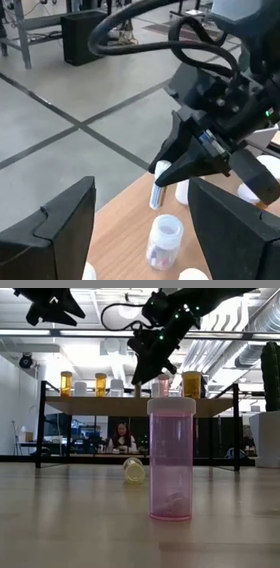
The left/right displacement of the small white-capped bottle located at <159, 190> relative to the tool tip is 3 centimetres right.
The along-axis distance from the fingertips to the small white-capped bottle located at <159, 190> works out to 18 centimetres.
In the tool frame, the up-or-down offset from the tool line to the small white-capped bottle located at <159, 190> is 10 centimetres down.
